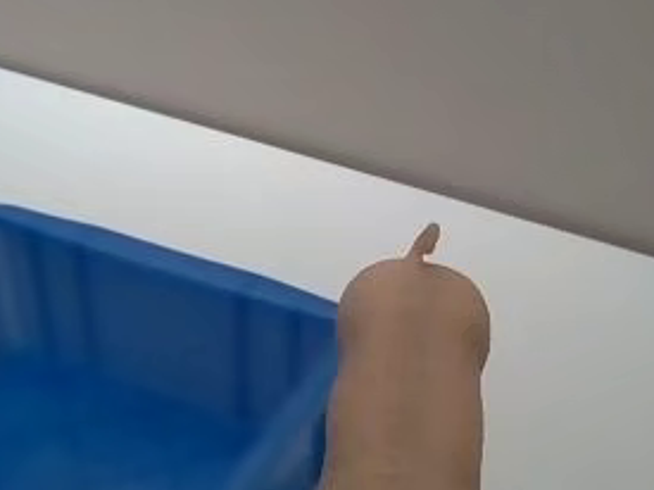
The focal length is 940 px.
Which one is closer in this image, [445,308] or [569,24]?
[445,308]

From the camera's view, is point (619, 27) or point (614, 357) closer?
point (614, 357)

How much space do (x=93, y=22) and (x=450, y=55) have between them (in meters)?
0.252

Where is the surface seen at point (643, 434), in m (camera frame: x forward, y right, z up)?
(0.401, 0.139, -0.083)

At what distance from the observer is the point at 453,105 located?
0.546m

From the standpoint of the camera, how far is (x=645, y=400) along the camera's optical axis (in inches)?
16.50

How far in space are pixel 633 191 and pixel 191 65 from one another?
11.44 inches

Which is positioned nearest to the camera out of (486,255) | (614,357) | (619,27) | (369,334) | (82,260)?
(369,334)

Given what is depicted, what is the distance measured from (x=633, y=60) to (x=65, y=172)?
330 mm

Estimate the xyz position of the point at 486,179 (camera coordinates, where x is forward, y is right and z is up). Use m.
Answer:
(0.559, 0.095, 0.039)

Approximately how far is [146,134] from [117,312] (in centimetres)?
24.8

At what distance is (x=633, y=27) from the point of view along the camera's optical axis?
477 mm

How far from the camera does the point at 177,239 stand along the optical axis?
1.692 feet

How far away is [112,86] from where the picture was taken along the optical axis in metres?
0.659

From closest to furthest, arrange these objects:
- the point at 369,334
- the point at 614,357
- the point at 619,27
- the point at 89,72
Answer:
1. the point at 369,334
2. the point at 614,357
3. the point at 619,27
4. the point at 89,72

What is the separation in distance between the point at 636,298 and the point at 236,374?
22.8 cm

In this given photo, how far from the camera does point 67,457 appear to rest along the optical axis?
0.372 m

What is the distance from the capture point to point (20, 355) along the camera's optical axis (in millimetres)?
419

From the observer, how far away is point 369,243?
0.520m

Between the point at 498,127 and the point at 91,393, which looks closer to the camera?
the point at 91,393

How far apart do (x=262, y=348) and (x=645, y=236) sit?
10.46 inches

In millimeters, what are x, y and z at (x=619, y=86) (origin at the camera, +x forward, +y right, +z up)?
(496, 155, 84)

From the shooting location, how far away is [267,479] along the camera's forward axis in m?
0.286
